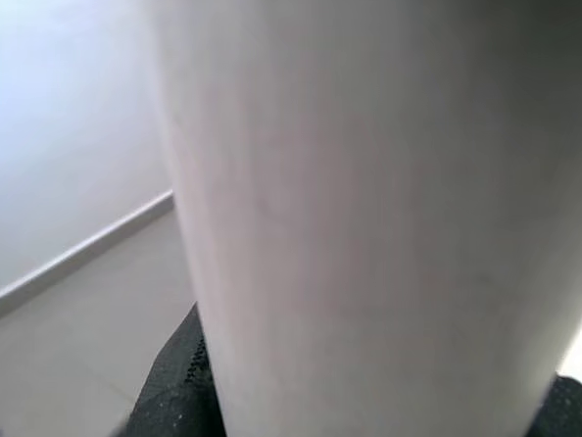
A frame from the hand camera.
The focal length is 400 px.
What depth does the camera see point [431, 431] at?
around 0.062 meters
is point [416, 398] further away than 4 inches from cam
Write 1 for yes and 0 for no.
0
